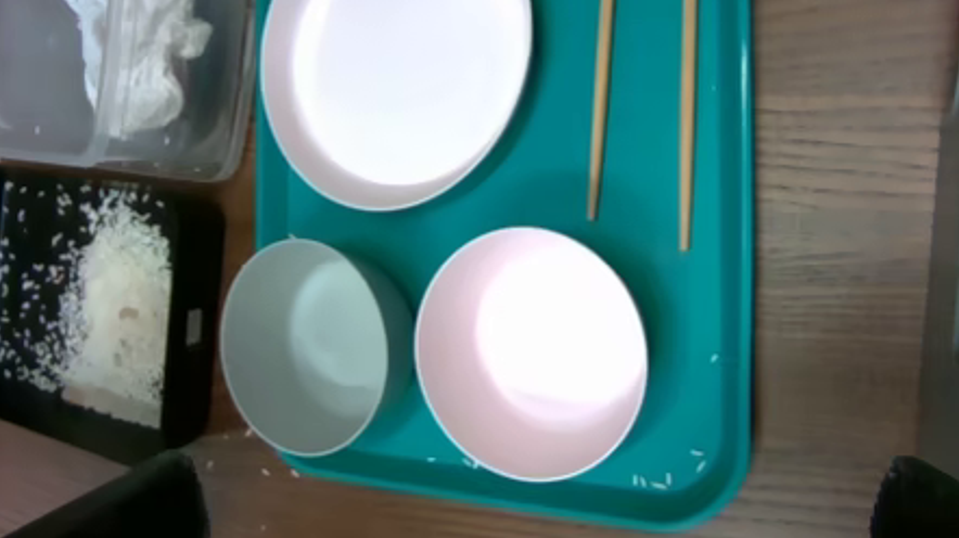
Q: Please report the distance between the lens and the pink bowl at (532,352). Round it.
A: Around 0.37 metres.
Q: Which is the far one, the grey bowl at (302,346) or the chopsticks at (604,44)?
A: That's the grey bowl.
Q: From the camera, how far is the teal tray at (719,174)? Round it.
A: 0.34 metres, roughly.
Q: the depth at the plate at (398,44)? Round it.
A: That's 0.41 metres.
